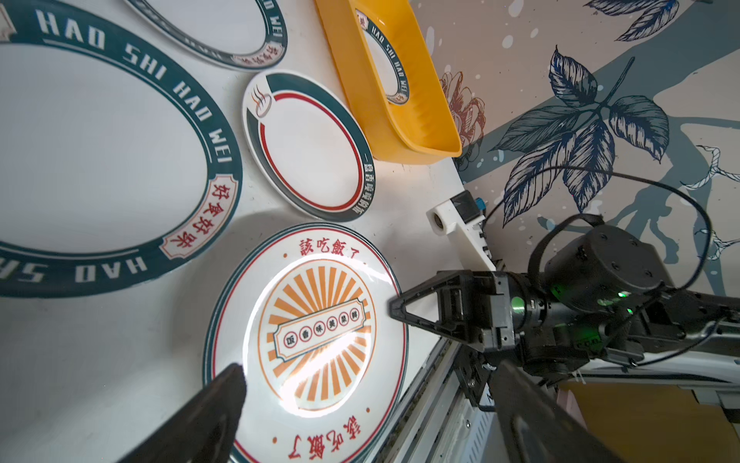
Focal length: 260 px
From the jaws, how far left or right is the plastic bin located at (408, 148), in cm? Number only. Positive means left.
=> -6.0
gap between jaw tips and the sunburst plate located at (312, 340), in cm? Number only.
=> 13.4
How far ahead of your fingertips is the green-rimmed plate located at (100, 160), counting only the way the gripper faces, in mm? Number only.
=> 114
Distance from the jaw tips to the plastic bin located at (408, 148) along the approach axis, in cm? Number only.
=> 30.6
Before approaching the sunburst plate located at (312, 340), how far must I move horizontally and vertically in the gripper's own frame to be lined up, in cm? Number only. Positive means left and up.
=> [4.4, -8.8]
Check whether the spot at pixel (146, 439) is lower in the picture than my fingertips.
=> yes
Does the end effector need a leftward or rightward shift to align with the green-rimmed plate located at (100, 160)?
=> left
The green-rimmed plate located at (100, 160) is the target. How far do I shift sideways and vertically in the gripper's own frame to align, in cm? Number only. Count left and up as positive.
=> [17.7, 4.7]
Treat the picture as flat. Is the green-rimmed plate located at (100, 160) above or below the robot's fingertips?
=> above
